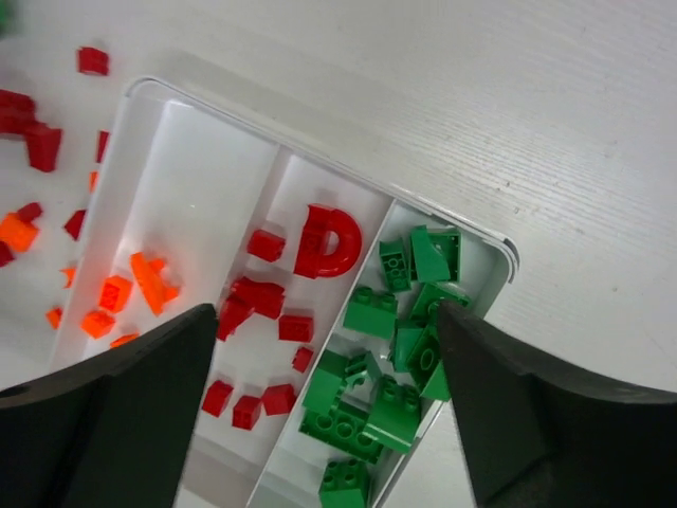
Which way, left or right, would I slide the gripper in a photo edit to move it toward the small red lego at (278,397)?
left
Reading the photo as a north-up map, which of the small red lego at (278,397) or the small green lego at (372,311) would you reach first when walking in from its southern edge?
the small red lego
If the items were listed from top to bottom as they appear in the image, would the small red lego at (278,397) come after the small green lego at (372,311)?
yes
